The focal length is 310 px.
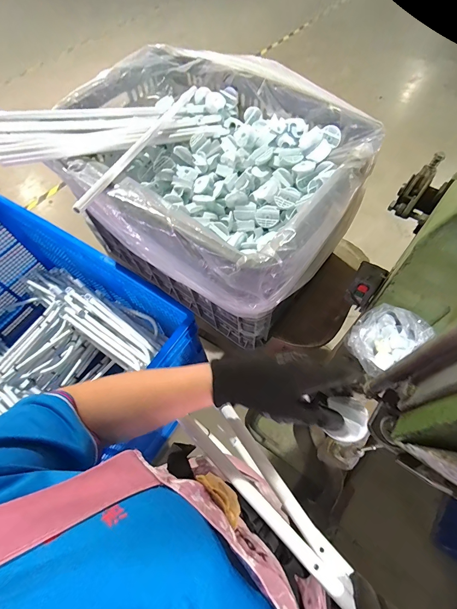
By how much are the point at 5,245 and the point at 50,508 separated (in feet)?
5.218

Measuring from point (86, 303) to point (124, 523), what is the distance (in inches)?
45.98

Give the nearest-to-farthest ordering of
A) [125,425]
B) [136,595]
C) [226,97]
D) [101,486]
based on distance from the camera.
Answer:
[136,595] → [101,486] → [125,425] → [226,97]

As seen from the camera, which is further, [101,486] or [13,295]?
[13,295]

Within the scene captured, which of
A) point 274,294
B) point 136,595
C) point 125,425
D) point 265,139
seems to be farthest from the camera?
point 265,139

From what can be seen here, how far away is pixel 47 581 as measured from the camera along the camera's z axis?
0.496 feet

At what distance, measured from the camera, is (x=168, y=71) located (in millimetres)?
799

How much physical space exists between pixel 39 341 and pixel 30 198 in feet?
5.691

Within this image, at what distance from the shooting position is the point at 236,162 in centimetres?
69.8

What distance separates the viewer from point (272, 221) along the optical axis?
0.636m

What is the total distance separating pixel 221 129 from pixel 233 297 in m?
0.476

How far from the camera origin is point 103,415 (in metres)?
0.334

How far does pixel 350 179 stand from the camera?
0.538 m

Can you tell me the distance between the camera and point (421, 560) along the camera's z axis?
1.254 m

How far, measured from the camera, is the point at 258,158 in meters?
0.693

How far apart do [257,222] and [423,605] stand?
1586 mm

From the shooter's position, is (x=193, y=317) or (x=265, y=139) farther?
(x=193, y=317)

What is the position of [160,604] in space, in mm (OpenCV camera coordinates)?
(-35, 156, 161)

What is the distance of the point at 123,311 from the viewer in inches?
53.65

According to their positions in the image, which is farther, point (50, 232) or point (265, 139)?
point (50, 232)

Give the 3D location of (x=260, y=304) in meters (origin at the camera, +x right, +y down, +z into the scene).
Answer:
(0.060, -0.001, 0.579)

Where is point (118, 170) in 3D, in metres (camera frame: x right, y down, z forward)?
(-0.212, -0.258, 0.596)

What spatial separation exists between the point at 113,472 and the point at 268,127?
73.4cm
